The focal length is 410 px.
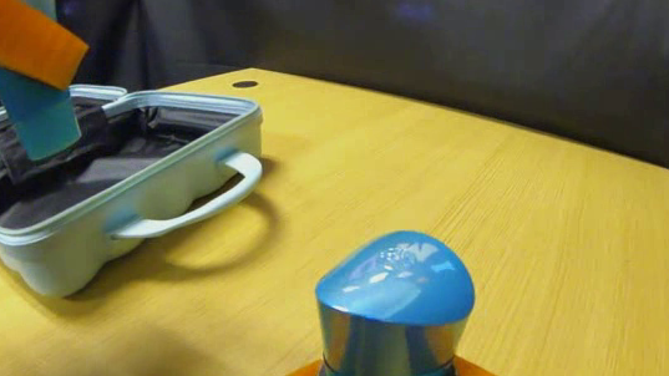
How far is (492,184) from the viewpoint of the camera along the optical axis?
0.46m

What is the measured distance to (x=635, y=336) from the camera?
9.22 inches

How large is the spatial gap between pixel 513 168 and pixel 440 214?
175 millimetres

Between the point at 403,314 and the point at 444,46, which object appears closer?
the point at 403,314

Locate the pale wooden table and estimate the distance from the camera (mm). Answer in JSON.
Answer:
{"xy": [586, 254], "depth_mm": 336}

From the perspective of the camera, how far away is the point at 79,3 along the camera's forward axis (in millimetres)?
818

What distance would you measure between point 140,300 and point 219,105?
0.933ft

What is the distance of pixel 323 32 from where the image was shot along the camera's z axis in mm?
810

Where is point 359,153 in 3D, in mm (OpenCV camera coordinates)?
(33, -52, 531)

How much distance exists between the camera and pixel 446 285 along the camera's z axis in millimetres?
99

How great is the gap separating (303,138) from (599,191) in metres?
0.42

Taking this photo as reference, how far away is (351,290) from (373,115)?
0.60m

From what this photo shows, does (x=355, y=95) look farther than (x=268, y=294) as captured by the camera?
Yes

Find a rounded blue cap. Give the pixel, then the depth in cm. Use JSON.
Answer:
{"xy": [393, 329], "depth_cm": 9.4}

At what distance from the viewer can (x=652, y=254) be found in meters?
0.32

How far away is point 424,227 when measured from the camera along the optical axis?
0.38m

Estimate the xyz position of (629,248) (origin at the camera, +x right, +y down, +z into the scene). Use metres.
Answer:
(0.311, 0.074, 0.338)

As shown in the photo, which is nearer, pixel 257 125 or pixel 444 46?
pixel 257 125

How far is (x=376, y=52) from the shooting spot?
0.77 m
